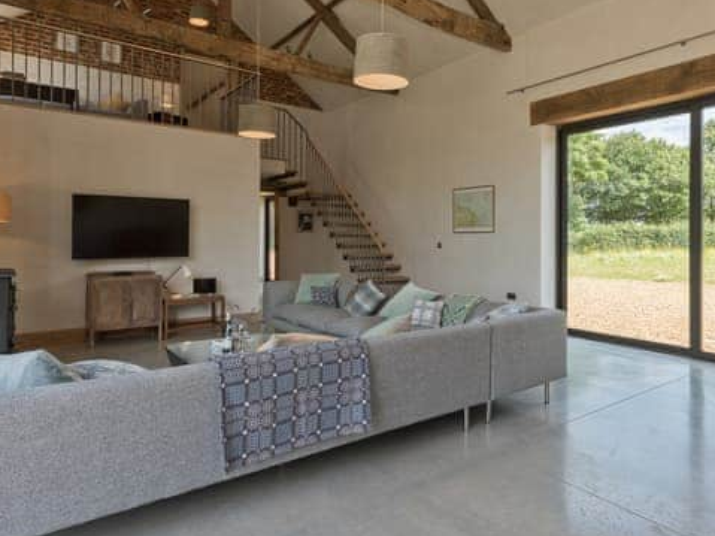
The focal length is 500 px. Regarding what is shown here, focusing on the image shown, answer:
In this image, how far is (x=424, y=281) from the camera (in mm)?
8109

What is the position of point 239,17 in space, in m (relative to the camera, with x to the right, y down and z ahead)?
(-2.26, -4.85, 9.59)

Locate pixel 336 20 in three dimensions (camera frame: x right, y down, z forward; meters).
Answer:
(-0.33, -3.97, 7.85)

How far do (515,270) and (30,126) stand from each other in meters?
6.10

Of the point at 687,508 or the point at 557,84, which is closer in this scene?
the point at 687,508

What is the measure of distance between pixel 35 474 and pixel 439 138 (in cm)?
681

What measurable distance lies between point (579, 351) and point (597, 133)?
261 cm

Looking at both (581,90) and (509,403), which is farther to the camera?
(581,90)

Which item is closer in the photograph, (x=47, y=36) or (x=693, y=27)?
(x=693, y=27)

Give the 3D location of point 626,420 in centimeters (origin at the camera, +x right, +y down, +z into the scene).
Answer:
(183, 103, 338)

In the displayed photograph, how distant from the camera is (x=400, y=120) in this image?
27.9ft

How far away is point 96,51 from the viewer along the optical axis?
28.0 feet

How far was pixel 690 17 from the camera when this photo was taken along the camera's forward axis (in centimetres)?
455

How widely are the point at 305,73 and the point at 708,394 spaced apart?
640 centimetres

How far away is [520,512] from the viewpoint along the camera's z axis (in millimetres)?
2329

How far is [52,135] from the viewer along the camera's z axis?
241 inches

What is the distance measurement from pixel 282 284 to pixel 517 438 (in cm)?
384

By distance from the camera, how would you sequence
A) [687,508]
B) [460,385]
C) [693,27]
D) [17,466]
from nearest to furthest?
[17,466] < [687,508] < [460,385] < [693,27]

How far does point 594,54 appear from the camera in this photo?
537cm

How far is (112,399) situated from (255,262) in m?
5.59

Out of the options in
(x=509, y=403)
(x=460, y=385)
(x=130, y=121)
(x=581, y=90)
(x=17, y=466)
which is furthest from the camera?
(x=130, y=121)

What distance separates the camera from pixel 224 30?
7.47 meters

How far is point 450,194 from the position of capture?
24.6 ft
